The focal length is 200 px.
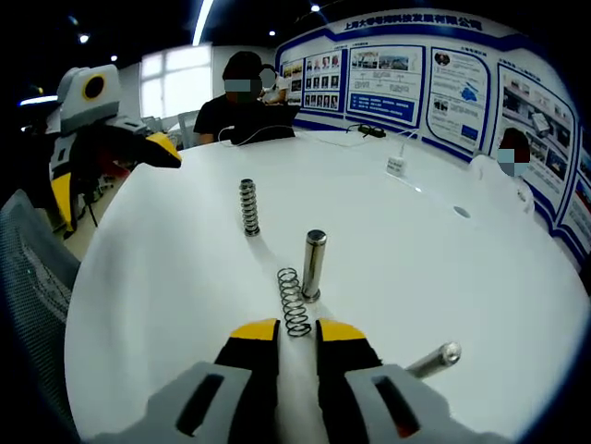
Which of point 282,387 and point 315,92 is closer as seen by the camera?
point 282,387

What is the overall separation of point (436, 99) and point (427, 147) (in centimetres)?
56.7

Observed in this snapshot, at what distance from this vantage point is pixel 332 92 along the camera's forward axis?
8.049 feet

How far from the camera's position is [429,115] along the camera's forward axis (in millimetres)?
1420

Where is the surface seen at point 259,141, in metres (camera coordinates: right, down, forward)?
(-0.129, -0.286, 0.584)

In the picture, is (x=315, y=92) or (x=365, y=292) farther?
(x=315, y=92)

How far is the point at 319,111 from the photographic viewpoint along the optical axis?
2.901 meters

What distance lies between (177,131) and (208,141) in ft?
3.458

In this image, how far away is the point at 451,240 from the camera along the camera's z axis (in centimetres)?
19.8

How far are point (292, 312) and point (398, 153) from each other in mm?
658

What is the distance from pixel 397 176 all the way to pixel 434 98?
1.915m

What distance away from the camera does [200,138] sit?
857 millimetres

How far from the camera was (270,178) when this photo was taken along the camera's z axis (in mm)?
320

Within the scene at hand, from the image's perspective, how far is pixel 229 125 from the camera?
842mm

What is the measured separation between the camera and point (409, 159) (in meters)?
0.530

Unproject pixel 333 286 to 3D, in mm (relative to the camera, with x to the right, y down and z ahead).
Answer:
(28, 46, 148)

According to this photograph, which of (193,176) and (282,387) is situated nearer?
(282,387)

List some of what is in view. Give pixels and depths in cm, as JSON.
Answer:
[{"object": "bare pin", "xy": [313, 265], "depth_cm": 11.5}, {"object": "loose spring", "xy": [293, 300], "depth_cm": 13.6}]
